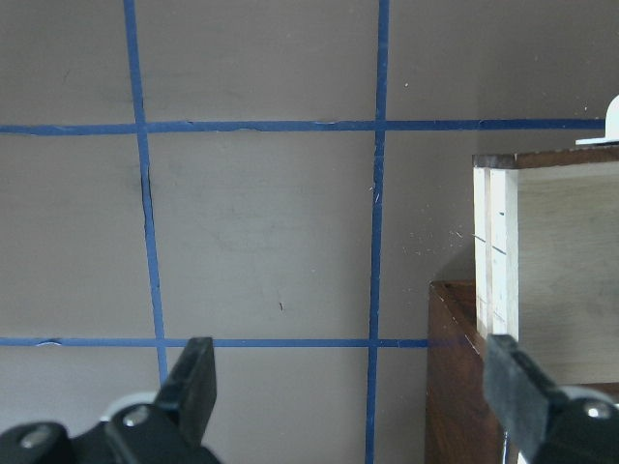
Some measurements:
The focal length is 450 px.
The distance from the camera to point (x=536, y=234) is 34.2 centimetres.
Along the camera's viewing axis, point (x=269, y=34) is 42.7 centimetres out.
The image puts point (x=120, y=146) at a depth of 45.4 centimetres.
